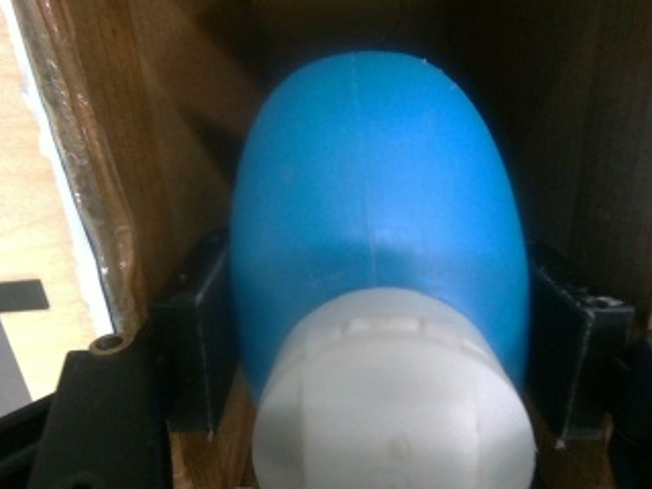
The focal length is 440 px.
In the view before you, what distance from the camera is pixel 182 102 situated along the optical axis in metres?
0.095

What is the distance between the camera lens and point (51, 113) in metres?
0.069

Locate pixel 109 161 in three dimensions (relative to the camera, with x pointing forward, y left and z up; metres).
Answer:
(0.077, 0.038, 0.014)

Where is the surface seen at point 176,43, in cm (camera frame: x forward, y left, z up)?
(11.1, 3.8, 5.1)

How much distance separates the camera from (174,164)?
3.41 inches

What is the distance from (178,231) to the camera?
86 millimetres

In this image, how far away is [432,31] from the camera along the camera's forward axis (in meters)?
0.207

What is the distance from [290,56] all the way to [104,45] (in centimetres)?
14.9

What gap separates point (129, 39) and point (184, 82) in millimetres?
25

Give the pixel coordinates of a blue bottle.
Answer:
[382,194]

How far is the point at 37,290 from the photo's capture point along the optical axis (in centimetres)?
29.5

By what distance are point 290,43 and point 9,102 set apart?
0.562ft

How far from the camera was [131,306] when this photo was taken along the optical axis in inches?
2.74

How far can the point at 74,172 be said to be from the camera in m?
0.073

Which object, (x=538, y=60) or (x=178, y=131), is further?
(x=538, y=60)

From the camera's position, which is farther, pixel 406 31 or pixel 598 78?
pixel 406 31

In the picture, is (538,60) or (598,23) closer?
(598,23)

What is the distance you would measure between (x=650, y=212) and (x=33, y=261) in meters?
0.326

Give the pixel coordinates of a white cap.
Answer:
(396,400)
